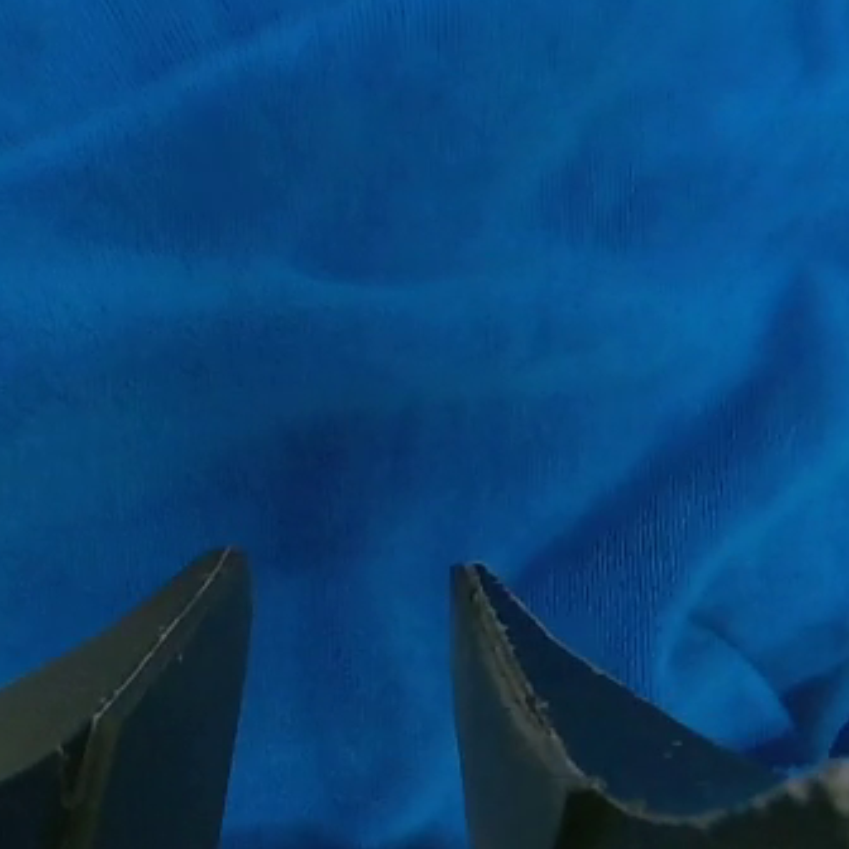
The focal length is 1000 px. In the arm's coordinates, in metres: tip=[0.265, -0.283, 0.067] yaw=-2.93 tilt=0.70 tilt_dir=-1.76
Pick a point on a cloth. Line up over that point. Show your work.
Cloth: at (650, 233)
Going straight down, the gripper lands at: (284, 500)
Offset right in the picture: about 0.077 m
Offset up in the picture: about 0.050 m
Picture right, in the arm's axes = (cos(yaw), sin(yaw)) = (cos(-2.93), sin(-2.93)) = (-0.978, -0.210)
Picture up, in the arm's axes = (-sin(yaw), cos(yaw)) = (0.210, -0.978)
Move = offset right * picture right + offset up * picture up = 0.077 * (-0.978, -0.210) + 0.050 * (0.210, -0.978) = (-0.065, -0.065) m
New position = tip + move = (0.265, -0.283) + (-0.065, -0.065) = (0.200, -0.348) m
Length of the move = sqrt((-0.065)^2 + (-0.065)^2) = 0.092 m
Lined up to begin with (within 0.02 m)? 0.092 >= 0.02, so no
